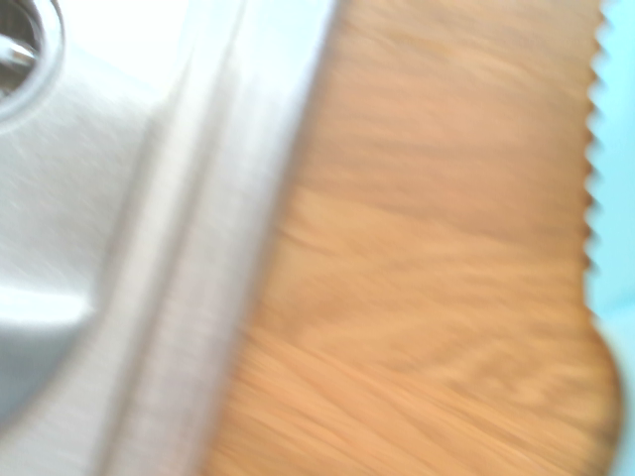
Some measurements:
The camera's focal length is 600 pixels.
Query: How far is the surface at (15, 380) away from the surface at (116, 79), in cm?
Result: About 9.6 centimetres.
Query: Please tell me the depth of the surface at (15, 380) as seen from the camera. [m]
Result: Its depth is about 0.182 metres.
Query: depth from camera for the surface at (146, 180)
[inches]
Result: I'd estimate 7.3 inches.
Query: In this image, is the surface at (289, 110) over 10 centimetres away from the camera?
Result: yes
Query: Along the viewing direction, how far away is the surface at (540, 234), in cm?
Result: Roughly 19.1 centimetres.
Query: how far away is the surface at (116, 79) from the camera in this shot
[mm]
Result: About 186 millimetres.
